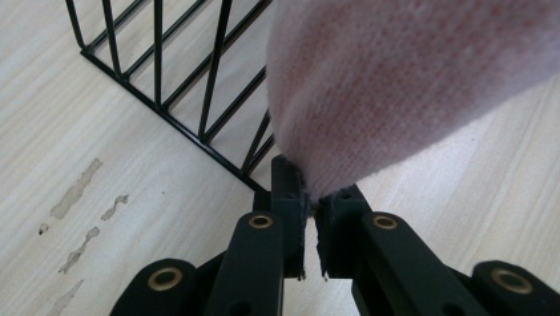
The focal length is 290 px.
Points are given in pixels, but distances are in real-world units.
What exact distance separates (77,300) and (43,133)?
0.099m

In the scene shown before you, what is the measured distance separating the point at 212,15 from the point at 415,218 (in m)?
0.185

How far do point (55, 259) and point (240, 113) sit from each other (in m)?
0.132

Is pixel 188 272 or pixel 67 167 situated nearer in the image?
pixel 188 272

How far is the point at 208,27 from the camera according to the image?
0.629 ft

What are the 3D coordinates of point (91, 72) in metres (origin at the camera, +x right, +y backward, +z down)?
(-0.120, -0.181, -0.054)

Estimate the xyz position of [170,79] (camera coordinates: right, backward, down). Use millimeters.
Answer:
(-69, -183, -50)

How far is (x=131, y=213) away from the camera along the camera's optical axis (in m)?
0.164

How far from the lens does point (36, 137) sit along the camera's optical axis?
0.171 metres

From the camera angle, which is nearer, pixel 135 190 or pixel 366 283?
pixel 366 283

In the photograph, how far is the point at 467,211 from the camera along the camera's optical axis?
0.569ft

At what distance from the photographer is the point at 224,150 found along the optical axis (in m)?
0.174

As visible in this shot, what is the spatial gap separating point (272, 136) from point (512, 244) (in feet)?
0.518

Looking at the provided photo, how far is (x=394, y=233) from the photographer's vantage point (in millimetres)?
68

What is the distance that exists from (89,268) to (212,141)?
0.097 meters

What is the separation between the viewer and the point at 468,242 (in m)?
0.170

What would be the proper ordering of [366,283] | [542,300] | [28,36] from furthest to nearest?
[28,36] > [366,283] > [542,300]

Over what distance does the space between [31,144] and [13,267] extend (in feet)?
0.229

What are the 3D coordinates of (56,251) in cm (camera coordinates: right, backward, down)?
(-12.4, -15.9, 5.2)

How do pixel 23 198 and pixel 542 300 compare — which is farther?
pixel 23 198

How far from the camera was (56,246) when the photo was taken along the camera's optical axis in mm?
159

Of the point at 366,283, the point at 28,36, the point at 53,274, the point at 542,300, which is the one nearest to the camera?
the point at 542,300

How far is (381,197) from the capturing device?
173 millimetres
